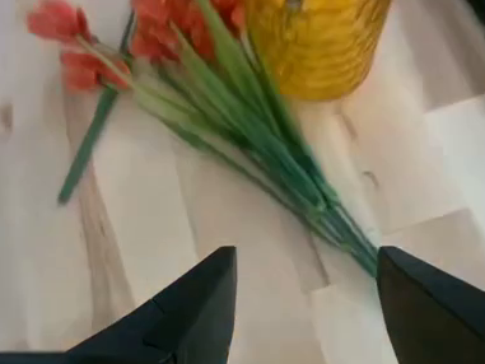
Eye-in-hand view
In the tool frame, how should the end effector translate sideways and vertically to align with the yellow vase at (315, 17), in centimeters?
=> right: 0.4 cm; up: 6.5 cm
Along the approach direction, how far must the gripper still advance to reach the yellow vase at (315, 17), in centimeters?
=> roughly 8.3 cm
